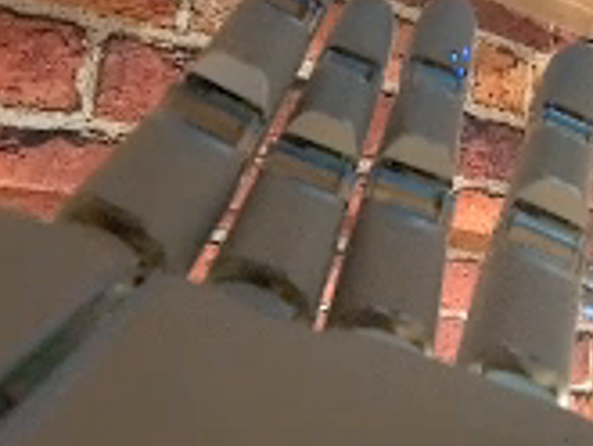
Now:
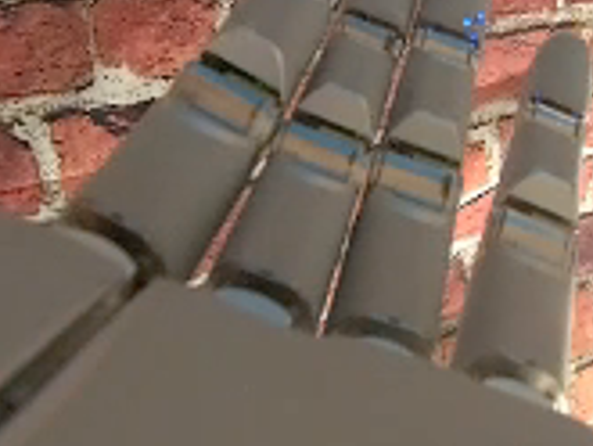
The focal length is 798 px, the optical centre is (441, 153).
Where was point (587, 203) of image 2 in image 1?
hidden
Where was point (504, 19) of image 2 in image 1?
hidden
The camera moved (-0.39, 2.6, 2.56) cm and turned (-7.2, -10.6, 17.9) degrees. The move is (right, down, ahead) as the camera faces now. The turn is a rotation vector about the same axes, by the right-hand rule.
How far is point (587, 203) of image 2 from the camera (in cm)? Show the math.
Same point in image 1: hidden, so can't triangulate
Estimated depth ≈ 82.9 cm
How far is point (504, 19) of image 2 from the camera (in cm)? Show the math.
Same point in image 1: hidden, so can't triangulate
Estimated depth ≈ 71.0 cm
